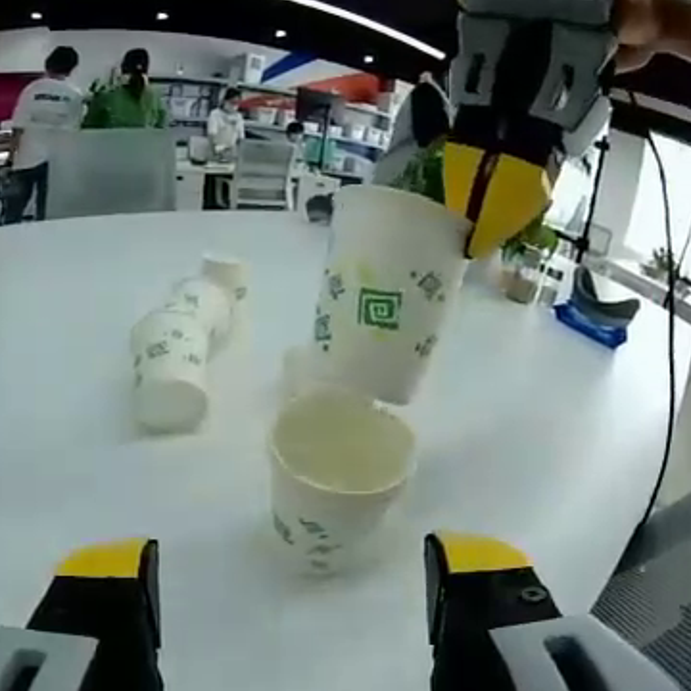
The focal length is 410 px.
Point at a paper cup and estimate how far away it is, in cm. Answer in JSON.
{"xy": [392, 275], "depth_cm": 15.5}
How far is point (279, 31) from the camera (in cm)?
396.2
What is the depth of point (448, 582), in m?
0.076
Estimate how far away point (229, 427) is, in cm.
32.1
